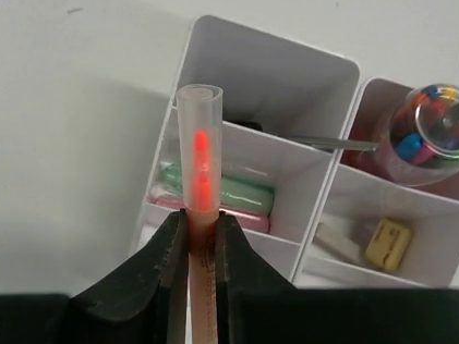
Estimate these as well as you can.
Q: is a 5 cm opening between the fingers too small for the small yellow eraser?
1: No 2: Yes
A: 1
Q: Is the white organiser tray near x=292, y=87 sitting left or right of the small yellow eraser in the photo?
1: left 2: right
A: 1
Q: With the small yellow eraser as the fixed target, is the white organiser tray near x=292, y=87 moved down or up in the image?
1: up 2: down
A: 2
